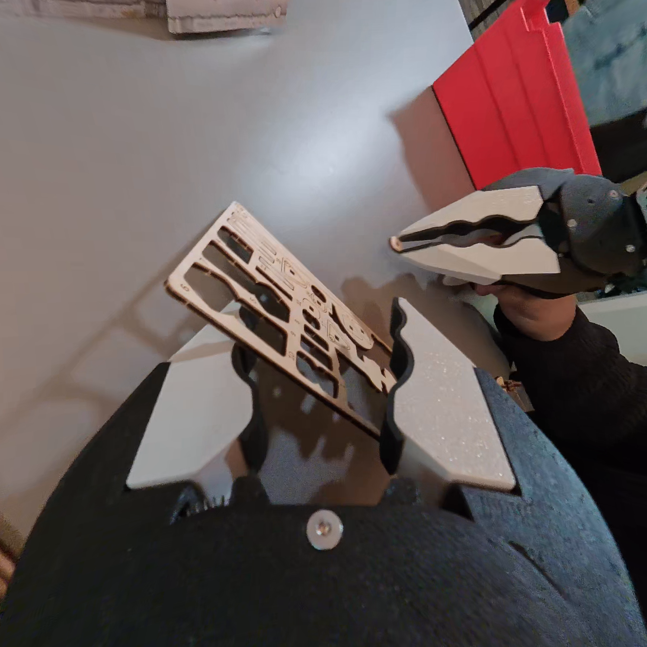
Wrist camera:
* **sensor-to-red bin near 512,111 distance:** 313 millimetres
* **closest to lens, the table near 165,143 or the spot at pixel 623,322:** The table near 165,143
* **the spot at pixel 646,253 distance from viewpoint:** 202 millimetres
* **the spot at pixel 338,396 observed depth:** 124 millimetres
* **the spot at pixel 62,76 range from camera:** 118 millimetres
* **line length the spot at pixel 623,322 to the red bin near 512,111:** 2959 millimetres
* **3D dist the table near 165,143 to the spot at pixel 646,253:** 303 millimetres
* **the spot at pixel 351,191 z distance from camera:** 221 millimetres
